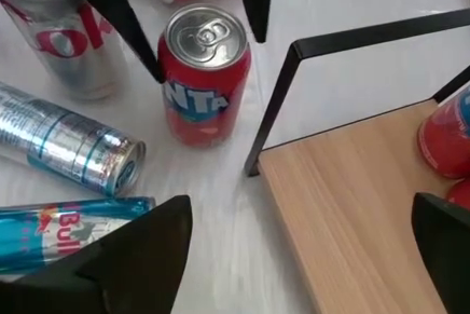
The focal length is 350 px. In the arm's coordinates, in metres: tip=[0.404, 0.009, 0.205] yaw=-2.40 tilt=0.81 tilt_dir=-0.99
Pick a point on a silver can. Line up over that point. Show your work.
Silver can: at (0, 119)
Where the gripper would land: (237, 284)
Offset right in the image: about -0.185 m
Offset up in the image: about 0.106 m
Image right, in the arm's axes = (cos(yaw), sin(yaw)) = (cos(-2.40), sin(-2.40)) = (-0.737, -0.675)
Image up, in the arm's axes = (-sin(yaw), cos(yaw)) = (0.675, -0.737)
Move = offset right * image right + offset up * image up = -0.185 * (-0.737, -0.675) + 0.106 * (0.675, -0.737) = (0.208, 0.047) m
Goal = tip + move = (0.404, 0.009) + (0.208, 0.047) = (0.612, 0.056) m
Length of the move = sqrt(0.208^2 + 0.047^2) = 0.213 m
Lined up already (within 0.02 m)? 0.213 >= 0.02, so no
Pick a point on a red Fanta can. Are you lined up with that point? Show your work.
Red Fanta can: at (203, 50)
Where the gripper would land: (237, 284)
Offset right in the image: about -0.039 m
Offset up in the image: about 0.131 m
Image right, in the arm's axes = (cos(yaw), sin(yaw)) = (cos(-2.40), sin(-2.40)) = (-0.737, -0.675)
Image up, in the arm's axes = (-sin(yaw), cos(yaw)) = (0.675, -0.737)
Move = offset right * image right + offset up * image up = -0.039 * (-0.737, -0.675) + 0.131 * (0.675, -0.737) = (0.117, -0.070) m
Goal = tip + move = (0.404, 0.009) + (0.117, -0.070) = (0.521, -0.061) m
Length of the move = sqrt(0.117^2 + (-0.070)^2) = 0.136 m
Lined up (within 0.02 m)? 0.136 >= 0.02, so no
